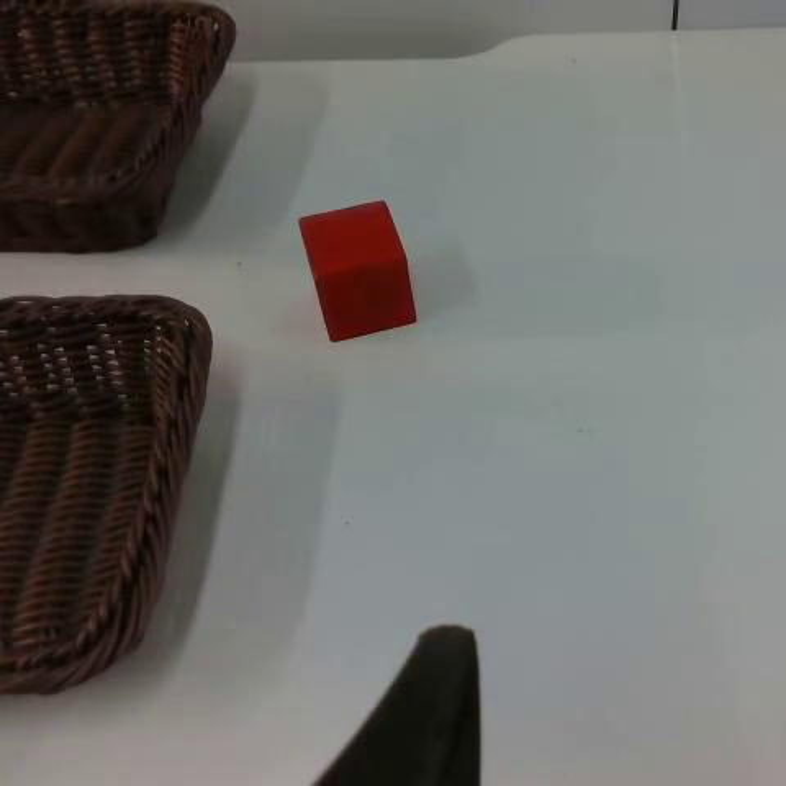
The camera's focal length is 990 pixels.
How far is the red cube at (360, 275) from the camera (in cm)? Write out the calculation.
Real span ≈ 6.8 cm
Opposite edges: (344, 208), (375, 332)
Span in pixels = √((375 - 344)² + (332 - 208)²) = 128 px
Depth = focal length × real span / span in pixels = 990 × 6.8 / 128 = 52.6 cm
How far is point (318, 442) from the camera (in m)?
0.499
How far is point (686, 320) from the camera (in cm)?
54.5
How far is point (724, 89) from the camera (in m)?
0.684
